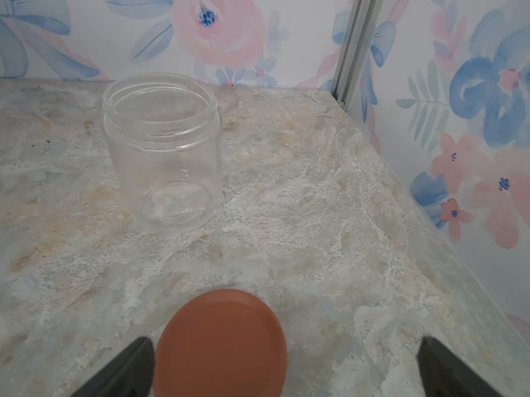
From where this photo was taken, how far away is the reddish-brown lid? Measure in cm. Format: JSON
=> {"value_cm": 17.6}
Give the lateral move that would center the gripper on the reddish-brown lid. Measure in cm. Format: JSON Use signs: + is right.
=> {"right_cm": -4.5}
